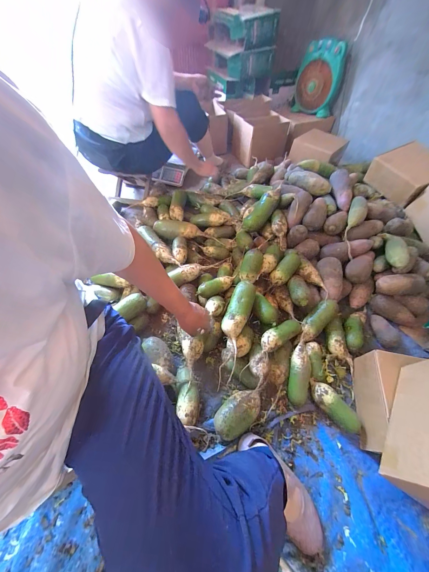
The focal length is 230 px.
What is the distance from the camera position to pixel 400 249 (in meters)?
0.74

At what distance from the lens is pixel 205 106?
1.24 meters

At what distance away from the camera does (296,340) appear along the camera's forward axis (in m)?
0.73

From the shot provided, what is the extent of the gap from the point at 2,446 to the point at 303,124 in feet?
5.82

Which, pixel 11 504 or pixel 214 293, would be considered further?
pixel 214 293

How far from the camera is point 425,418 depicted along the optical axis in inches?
17.08

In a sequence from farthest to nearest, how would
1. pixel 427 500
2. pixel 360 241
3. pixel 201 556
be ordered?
pixel 360 241 → pixel 427 500 → pixel 201 556

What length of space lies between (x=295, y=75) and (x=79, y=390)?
1938 millimetres

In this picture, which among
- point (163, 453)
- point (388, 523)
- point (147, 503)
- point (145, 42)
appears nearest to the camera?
point (147, 503)

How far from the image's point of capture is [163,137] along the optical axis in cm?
83.4

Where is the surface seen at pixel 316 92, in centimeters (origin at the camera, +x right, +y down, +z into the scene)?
(61.1, -115.5, 134.8)

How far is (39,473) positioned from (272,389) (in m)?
0.55

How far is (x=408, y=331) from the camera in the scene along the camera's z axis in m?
0.77

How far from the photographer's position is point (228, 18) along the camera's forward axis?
106.4 centimetres

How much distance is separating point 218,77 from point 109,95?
37.23 inches

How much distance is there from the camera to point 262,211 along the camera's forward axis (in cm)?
94.3

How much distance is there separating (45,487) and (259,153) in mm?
1669

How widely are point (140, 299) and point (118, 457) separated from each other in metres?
0.49

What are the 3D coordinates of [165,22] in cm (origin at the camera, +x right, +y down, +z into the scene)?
(-17.1, -92.3, 79.0)

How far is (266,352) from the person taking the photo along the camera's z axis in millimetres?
642

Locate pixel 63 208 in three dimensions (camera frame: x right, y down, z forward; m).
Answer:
(-0.111, -0.057, 0.166)

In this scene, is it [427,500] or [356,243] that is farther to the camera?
[356,243]

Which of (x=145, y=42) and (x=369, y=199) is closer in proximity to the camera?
(x=145, y=42)
